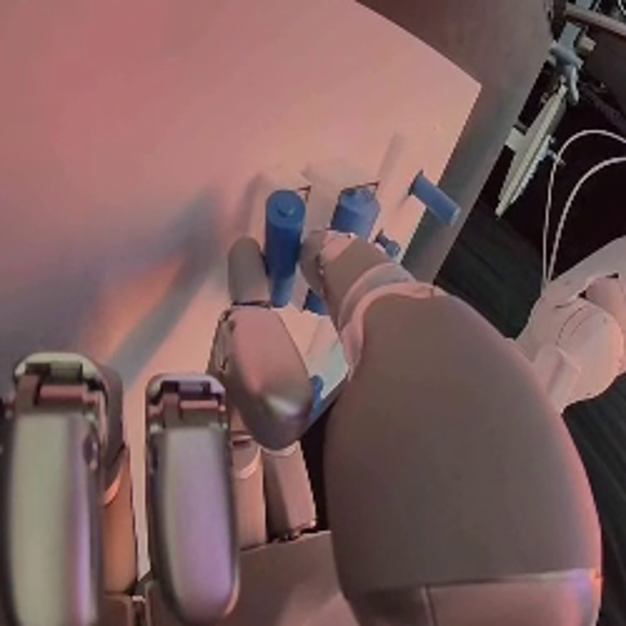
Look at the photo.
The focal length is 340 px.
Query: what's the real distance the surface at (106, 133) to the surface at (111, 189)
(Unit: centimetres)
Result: 1.4 cm
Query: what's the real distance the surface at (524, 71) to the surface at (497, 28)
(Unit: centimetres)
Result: 24.5 cm
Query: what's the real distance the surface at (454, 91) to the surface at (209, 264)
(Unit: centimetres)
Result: 23.0 cm
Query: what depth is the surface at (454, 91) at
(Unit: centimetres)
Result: 24.3 cm
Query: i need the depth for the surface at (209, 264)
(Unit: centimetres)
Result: 14.1 cm
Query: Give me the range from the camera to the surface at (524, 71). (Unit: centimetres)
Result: 41.4 cm
